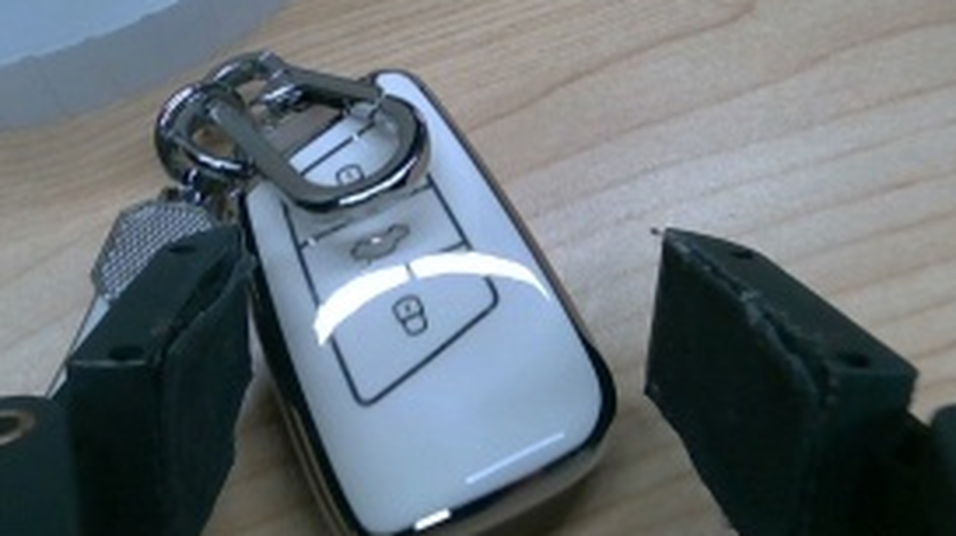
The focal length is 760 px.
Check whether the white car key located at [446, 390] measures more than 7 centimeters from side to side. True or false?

False.

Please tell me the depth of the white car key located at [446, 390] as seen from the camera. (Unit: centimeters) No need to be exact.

9

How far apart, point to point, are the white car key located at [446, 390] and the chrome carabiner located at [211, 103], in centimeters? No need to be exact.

6

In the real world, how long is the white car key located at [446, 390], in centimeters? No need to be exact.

6

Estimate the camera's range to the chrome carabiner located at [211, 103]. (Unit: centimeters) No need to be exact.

12

